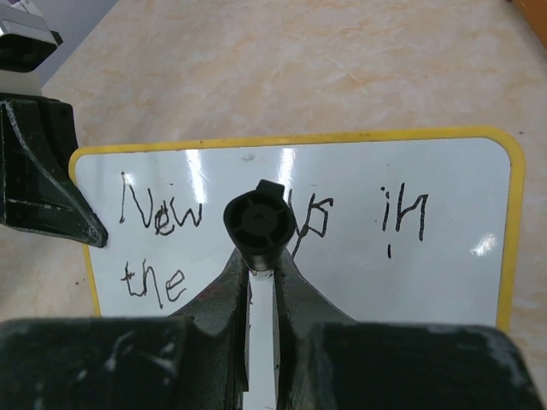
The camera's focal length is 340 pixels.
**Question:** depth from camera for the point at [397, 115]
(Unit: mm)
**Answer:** 355 mm

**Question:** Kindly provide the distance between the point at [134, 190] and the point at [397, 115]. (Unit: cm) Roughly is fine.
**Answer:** 27 cm

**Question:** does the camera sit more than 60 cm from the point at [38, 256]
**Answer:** no

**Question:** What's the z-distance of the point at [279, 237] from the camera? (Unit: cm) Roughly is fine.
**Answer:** 8 cm

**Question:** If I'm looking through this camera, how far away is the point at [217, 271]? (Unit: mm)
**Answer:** 236 mm

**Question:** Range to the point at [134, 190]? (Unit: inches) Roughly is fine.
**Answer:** 10 in

